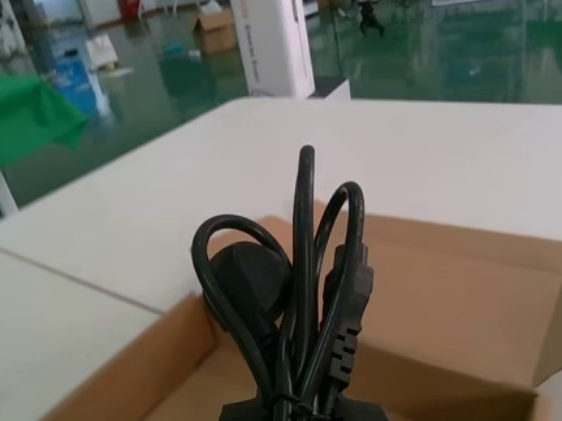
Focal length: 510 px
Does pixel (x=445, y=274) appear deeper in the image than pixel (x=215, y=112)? no
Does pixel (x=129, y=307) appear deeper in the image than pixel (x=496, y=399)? yes
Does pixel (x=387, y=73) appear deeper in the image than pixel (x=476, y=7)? no
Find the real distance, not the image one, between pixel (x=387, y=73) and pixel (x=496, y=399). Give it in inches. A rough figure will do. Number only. 129
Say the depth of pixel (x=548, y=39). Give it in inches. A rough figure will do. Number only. 134
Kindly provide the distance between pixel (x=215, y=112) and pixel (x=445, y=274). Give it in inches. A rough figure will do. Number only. 26
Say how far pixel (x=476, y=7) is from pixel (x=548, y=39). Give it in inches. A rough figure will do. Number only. 60
